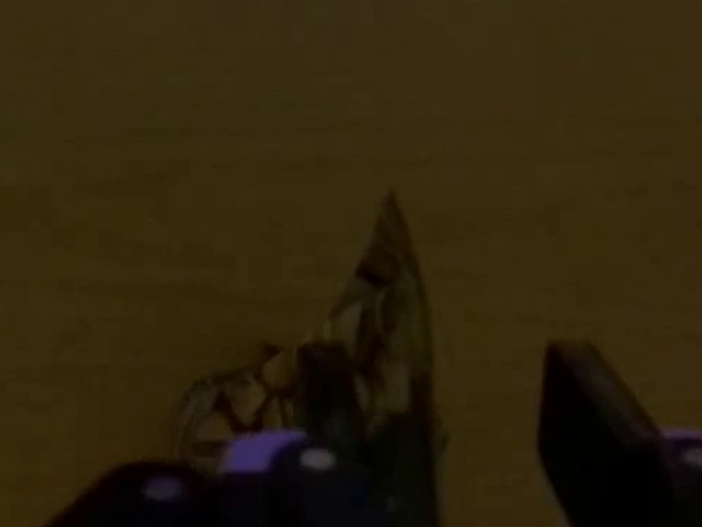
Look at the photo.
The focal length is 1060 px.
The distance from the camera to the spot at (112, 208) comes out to 32.4 cm.
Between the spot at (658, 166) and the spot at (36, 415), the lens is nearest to the spot at (36, 415).
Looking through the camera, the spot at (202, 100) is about 33.3 cm away.
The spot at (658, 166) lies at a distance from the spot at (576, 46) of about 4.8 cm.
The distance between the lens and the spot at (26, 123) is 32.1 cm.
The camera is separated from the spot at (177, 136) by 33.0 cm.
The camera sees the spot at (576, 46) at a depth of 35.9 cm.
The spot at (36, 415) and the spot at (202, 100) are 11.1 cm apart.
